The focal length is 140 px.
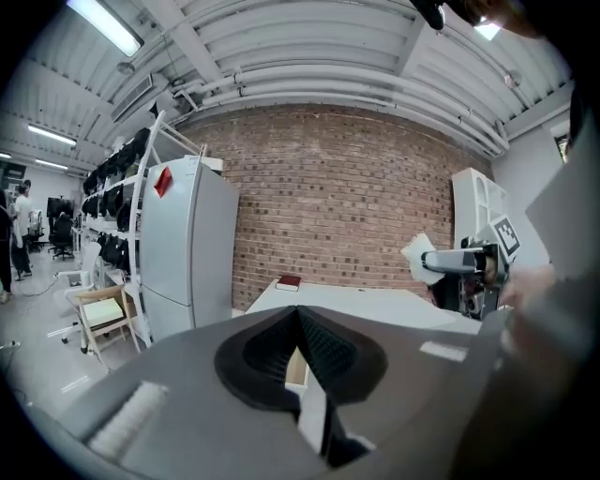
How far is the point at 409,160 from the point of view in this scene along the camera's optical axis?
112.1cm

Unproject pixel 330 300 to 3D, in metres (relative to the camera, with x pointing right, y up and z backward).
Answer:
(0.218, -0.419, -0.882)

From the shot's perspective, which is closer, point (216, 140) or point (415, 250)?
point (415, 250)

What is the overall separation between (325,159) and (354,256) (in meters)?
0.909

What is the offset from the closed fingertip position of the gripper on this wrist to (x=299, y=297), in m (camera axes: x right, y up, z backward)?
(0.003, -0.343, -0.779)

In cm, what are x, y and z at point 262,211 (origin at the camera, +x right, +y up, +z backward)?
(-31.9, 23.7, -122.6)

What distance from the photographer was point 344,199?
1.170m

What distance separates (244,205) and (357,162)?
3.698 ft

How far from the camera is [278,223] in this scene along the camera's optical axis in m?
1.213

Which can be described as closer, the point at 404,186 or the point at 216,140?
the point at 404,186

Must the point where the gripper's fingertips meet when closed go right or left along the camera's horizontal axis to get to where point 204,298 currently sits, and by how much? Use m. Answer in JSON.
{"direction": "left", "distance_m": 0.632}

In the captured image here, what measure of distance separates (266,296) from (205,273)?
0.433 metres

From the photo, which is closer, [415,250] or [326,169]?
[415,250]

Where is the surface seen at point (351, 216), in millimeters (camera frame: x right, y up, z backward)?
(461, 189, -1166)

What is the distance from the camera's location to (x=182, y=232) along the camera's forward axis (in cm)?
63.3

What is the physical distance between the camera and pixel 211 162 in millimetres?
780

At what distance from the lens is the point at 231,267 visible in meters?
1.160

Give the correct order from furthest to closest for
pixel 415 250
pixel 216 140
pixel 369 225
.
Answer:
pixel 216 140 → pixel 369 225 → pixel 415 250

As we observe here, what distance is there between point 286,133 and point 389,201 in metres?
1.185

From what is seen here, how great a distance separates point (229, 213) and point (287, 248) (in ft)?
1.847

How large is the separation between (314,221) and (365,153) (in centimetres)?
83.9

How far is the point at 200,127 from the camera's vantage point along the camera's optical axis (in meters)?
1.303

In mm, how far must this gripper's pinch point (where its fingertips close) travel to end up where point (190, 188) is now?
837

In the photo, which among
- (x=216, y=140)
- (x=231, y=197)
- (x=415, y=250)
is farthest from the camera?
(x=216, y=140)

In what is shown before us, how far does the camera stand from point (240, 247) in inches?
48.94

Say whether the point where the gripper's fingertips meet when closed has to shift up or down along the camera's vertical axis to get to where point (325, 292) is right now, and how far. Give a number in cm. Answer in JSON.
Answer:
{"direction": "down", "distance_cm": 36.3}

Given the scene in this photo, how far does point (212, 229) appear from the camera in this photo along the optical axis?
858mm
